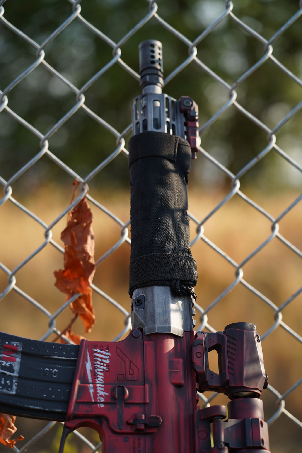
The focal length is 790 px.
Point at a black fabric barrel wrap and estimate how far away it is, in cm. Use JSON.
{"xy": [160, 213], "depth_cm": 65.8}
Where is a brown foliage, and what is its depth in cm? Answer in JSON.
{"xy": [78, 264], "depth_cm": 74.9}
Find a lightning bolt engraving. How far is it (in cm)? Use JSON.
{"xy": [89, 374], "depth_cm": 61.1}
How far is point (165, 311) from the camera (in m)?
0.631
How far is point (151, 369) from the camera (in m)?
0.616
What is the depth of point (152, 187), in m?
0.665
